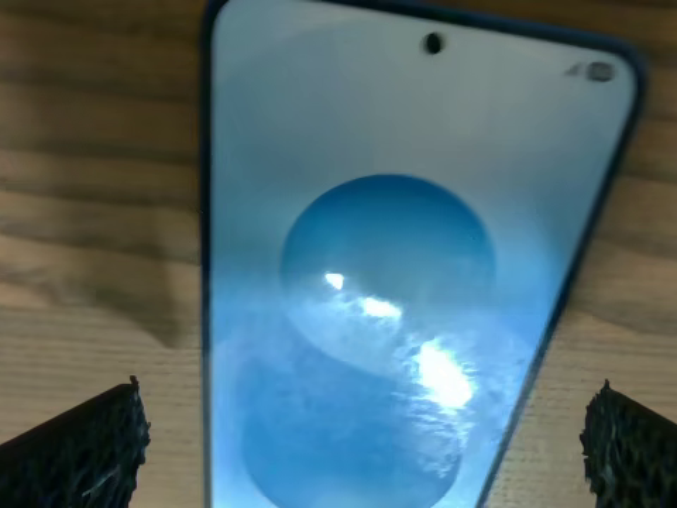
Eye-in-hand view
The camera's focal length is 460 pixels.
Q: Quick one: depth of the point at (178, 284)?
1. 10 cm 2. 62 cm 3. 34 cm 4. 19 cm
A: 1.
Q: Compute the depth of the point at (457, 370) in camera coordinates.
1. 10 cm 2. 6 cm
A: 1.
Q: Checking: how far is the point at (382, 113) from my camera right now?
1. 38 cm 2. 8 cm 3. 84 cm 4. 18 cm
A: 2.
